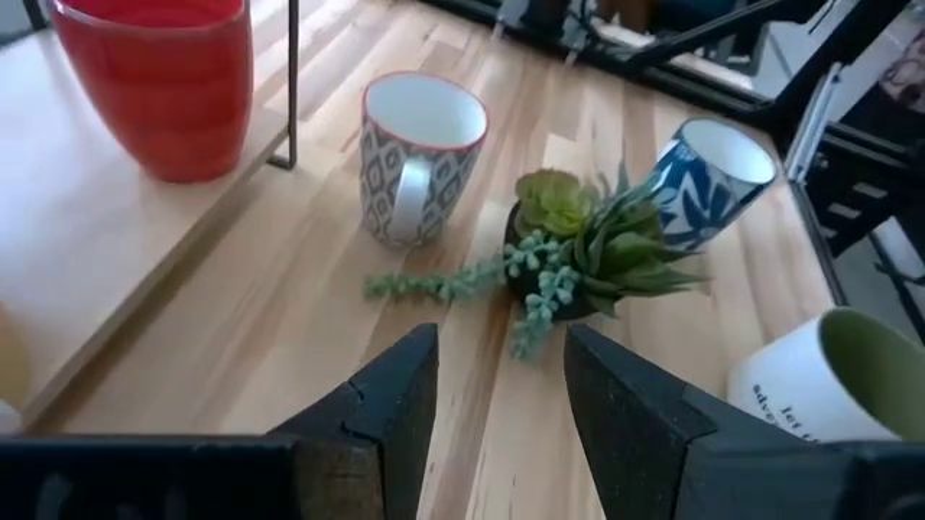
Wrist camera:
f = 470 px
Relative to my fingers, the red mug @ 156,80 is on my left.
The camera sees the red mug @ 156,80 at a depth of 8.8in.
